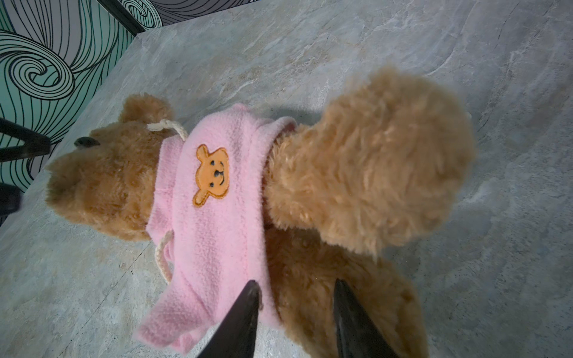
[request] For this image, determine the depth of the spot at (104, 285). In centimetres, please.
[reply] Close to 25.9cm.
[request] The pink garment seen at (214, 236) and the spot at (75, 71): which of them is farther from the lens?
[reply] The spot at (75, 71) is farther.
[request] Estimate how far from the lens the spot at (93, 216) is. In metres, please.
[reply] Around 0.159m.
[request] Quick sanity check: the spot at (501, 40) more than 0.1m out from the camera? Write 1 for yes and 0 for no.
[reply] 1
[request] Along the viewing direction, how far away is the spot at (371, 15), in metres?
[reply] Around 0.271m.
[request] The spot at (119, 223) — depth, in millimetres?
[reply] Estimated at 165mm.
